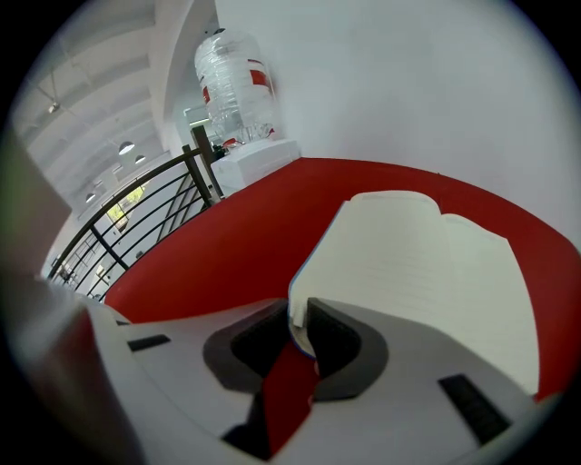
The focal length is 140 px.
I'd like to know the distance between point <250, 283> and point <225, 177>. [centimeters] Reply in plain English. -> Measured in 3D, the distance from point <250, 283> to point <225, 177> is 48.0cm.
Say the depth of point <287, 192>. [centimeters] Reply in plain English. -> Looking through the camera, point <287, 192> is about 30.3cm away.
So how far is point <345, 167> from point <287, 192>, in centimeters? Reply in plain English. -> Going straight from point <345, 167> to point <287, 192> covers 19.9cm.
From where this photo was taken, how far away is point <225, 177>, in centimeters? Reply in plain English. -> From the lens, point <225, 177> is about 48.1cm away.
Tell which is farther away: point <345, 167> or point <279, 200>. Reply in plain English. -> Depth comparison of point <345, 167> and point <279, 200>: the farther is point <345, 167>.
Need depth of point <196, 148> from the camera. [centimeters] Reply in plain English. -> Point <196, 148> is at a depth of 138.5cm.
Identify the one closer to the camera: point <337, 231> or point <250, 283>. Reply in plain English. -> Of point <337, 231> and point <250, 283>, the one in front from the camera's view is point <250, 283>.
